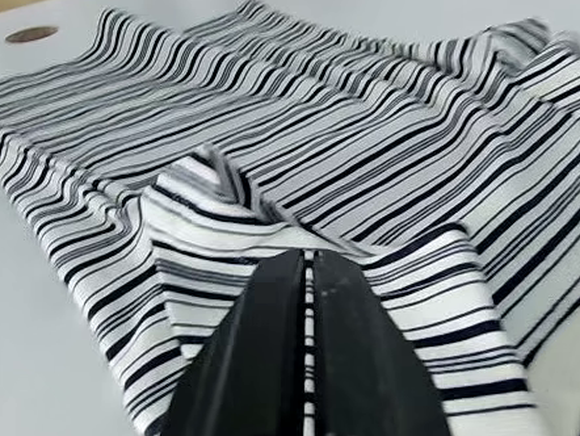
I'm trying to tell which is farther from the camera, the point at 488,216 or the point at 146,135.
The point at 146,135
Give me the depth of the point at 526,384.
112 mm
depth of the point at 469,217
182 mm
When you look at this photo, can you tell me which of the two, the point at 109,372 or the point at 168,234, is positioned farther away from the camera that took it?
The point at 168,234
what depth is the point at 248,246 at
161 mm
